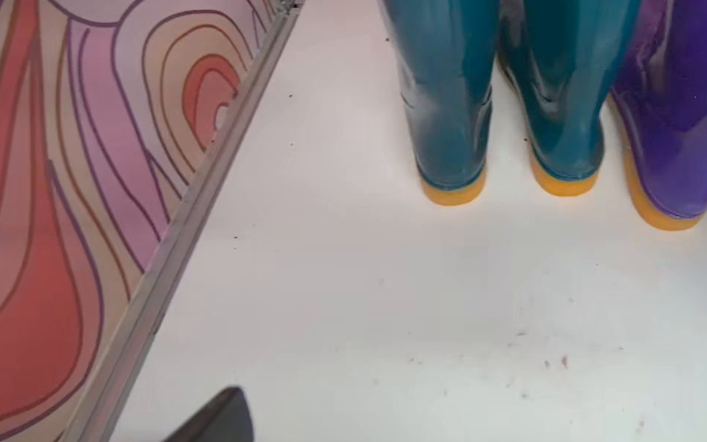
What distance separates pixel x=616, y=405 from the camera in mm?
312 mm
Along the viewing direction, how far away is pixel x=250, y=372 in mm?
399 mm
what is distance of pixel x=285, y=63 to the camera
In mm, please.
553 mm
